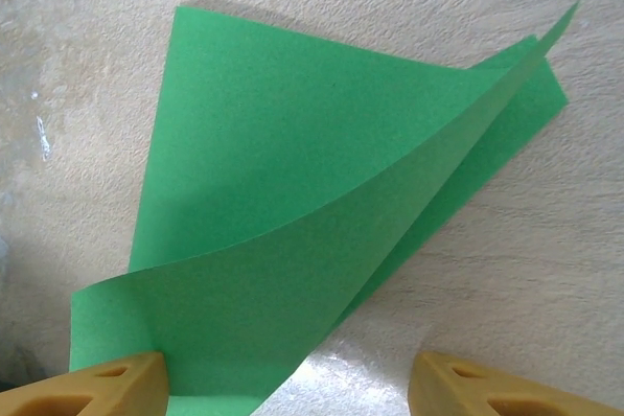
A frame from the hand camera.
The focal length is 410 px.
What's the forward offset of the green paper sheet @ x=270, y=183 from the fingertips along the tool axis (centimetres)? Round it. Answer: About 2 centimetres
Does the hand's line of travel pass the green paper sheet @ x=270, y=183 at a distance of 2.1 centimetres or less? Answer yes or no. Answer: No
